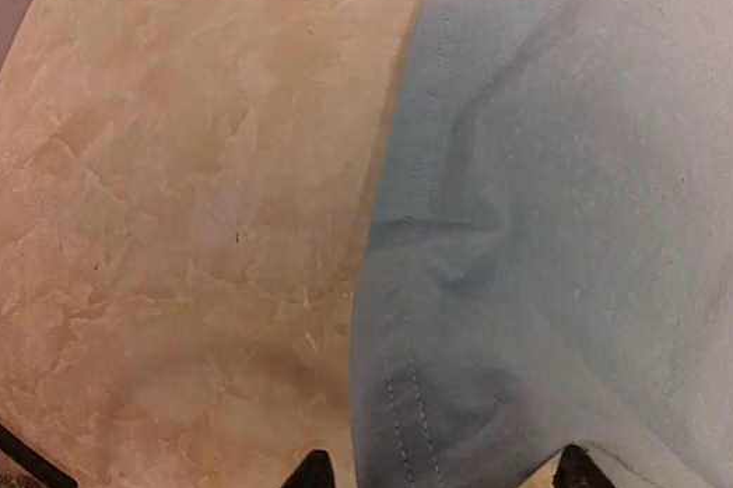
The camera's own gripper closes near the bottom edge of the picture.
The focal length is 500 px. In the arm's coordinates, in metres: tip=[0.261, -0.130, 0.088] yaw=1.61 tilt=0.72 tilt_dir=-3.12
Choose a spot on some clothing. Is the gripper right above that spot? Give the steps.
Clothing: at (625, 263)
Going straight down, the gripper lands at: (442, 422)
Error right in the picture ≈ 0.073 m
Error up in the picture ≈ 0.056 m
Picture right, in the arm's axes = (cos(yaw), sin(yaw)) = (cos(1.61), sin(1.61)) = (-0.039, 0.999)
Picture up, in the arm's axes = (-sin(yaw), cos(yaw)) = (-0.999, -0.039)
Move = error right × picture right + error up × picture up = 0.073 × (-0.039, 0.999) + 0.056 × (-0.999, -0.039) = (-0.059, 0.071) m
Goal = tip + move = (0.261, -0.130) + (-0.059, 0.071) = (0.202, -0.059) m
Distance to move = √((-0.059)² + 0.071²) = 0.092 m
Lined up (within 0.02 m)? 0.092 ≥ 0.02, so no
